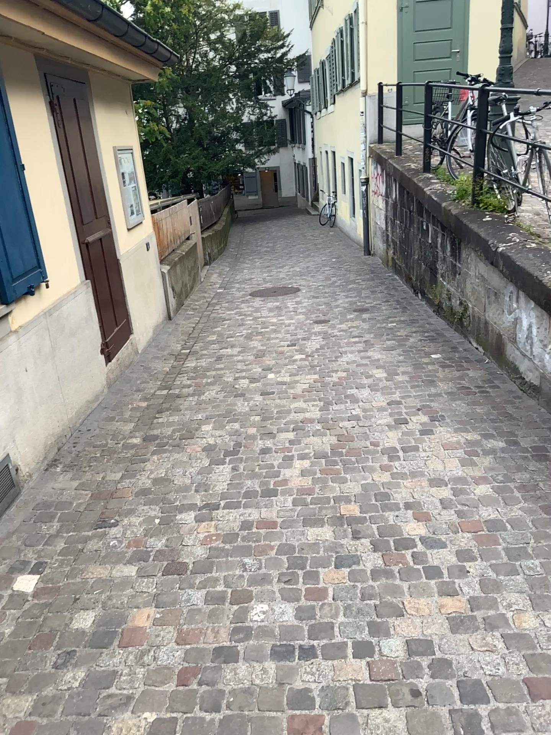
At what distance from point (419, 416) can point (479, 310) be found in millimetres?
1285

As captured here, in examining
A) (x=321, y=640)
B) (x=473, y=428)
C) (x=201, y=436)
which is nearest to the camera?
(x=321, y=640)

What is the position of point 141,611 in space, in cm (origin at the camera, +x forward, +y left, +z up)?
(228, 50, -94)

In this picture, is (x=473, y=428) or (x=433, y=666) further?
(x=473, y=428)

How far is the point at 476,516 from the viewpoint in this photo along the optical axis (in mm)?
2695

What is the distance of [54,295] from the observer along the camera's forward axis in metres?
3.96

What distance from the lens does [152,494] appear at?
3.17 metres

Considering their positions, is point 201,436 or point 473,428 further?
point 201,436

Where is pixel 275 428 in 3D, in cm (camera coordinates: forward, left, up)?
(386, -1, -43)

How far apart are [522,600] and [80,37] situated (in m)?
4.23

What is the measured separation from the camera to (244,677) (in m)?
1.93

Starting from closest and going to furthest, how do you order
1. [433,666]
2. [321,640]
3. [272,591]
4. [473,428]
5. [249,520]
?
[433,666] → [321,640] → [272,591] → [249,520] → [473,428]

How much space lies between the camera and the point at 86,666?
203 centimetres

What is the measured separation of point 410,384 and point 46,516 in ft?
8.35

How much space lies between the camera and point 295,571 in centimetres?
244

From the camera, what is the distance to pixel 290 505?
293 centimetres

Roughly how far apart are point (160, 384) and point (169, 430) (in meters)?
0.99

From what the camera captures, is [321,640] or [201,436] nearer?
[321,640]

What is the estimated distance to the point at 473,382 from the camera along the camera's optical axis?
428 cm

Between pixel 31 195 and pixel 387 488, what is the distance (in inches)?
106

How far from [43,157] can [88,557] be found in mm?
2635

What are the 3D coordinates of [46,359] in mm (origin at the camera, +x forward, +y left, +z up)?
(3697, 1379, 3)

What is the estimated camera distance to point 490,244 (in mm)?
4359
